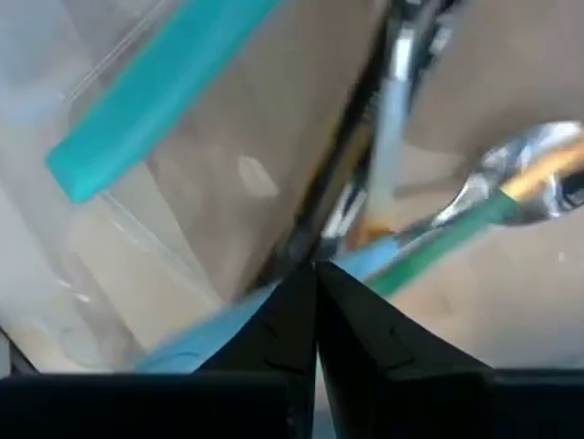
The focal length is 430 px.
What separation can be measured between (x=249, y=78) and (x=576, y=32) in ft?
0.30

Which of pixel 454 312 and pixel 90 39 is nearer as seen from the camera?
pixel 90 39

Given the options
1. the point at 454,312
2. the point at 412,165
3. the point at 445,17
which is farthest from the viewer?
the point at 454,312

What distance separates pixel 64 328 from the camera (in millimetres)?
179

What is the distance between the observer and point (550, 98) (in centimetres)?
12.7

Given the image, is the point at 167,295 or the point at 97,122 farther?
the point at 167,295

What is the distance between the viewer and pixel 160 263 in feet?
0.53

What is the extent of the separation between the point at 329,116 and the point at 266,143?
2.1 centimetres

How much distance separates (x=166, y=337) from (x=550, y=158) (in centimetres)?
15.4

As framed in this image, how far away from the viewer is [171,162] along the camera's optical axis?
0.14 meters

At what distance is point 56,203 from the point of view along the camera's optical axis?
0.493ft

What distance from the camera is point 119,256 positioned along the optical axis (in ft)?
0.53

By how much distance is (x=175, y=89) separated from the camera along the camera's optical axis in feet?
0.40

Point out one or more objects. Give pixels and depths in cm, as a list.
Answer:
- spoon (535, 169): 13.4 cm

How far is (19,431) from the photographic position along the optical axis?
3.6 cm

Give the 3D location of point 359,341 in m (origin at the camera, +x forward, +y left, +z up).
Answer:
(0.072, -0.011, -0.020)

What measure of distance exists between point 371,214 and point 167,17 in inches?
3.42

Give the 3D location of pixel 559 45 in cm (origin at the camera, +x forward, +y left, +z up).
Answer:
(11.9, -7.4, 4.8)
